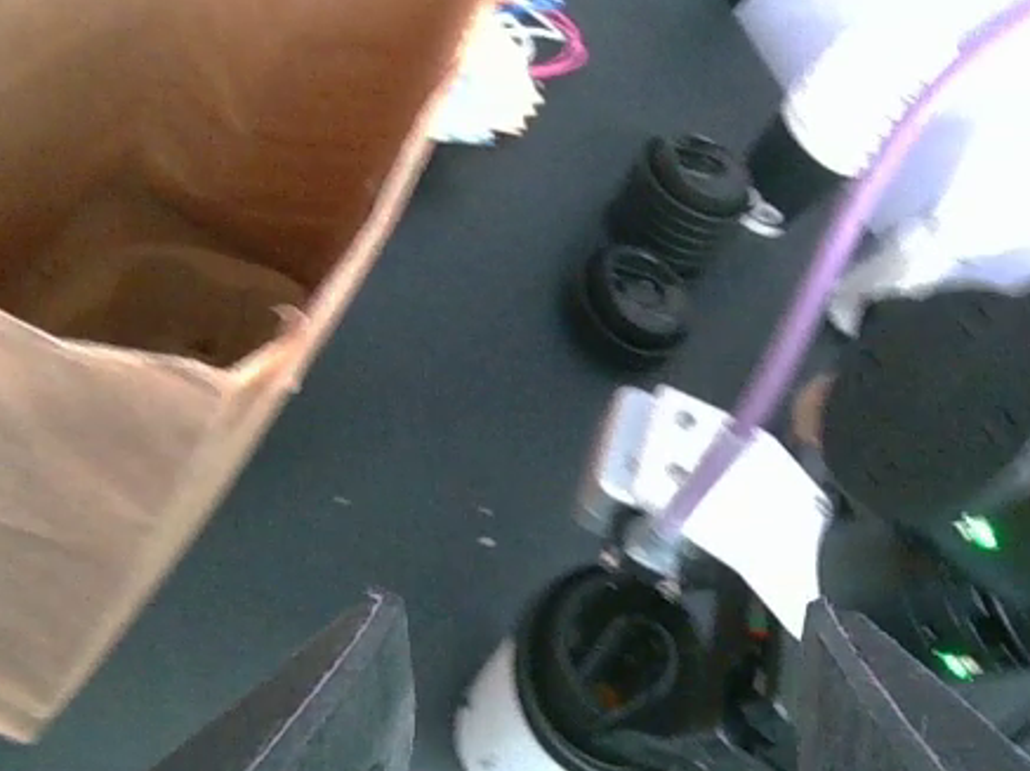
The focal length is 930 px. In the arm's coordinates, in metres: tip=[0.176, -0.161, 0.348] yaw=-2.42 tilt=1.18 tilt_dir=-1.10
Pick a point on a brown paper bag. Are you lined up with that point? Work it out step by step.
Brown paper bag: at (161, 1)
Where the gripper would land if it went straight down: below the image
Gap right in the image ≈ -0.095 m
Gap up in the image ≈ 0.275 m
Image right, in the arm's axes = (cos(yaw), sin(yaw)) = (cos(-2.42), sin(-2.42)) = (-0.751, -0.661)
Image up, in the arm's axes = (-sin(yaw), cos(yaw)) = (0.661, -0.751)
Move = gap right · image right + gap up · image up = -0.095 · (-0.751, -0.661) + 0.275 · (0.661, -0.751) = (0.253, -0.144) m
Target = tip + move = (0.176, -0.161) + (0.253, -0.144) = (0.429, -0.305) m
Distance to move = √(0.253² + (-0.144)²) = 0.291 m
Lined up (within 0.02 m)? 0.291 ≥ 0.02, so no
